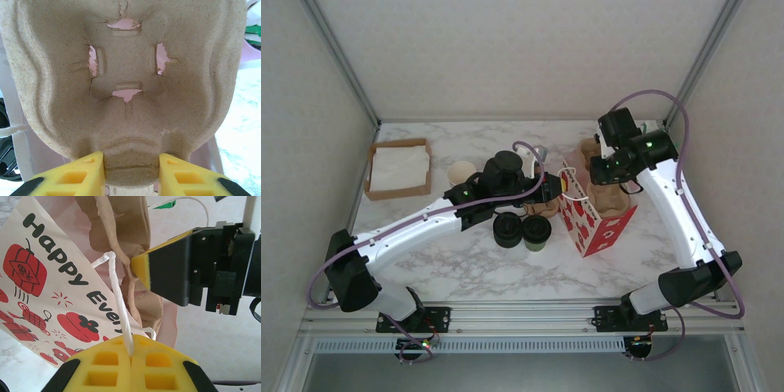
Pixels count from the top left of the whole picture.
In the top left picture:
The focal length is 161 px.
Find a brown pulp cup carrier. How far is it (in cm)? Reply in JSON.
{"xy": [126, 73], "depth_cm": 10.3}
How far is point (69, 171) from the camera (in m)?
0.071
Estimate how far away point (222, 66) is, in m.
0.073
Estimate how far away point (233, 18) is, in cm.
6.7
